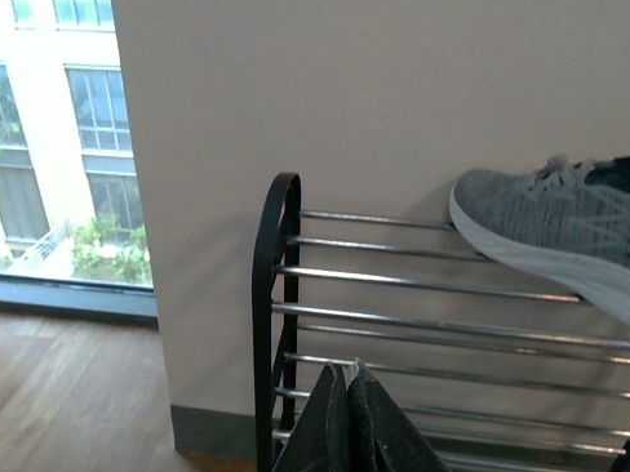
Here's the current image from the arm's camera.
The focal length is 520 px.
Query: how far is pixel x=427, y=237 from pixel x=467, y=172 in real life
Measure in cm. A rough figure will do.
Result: Roughly 8 centimeters.
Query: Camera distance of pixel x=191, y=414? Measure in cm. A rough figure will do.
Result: Roughly 77 centimeters.
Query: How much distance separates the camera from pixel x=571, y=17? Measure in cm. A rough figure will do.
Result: Roughly 45 centimeters.
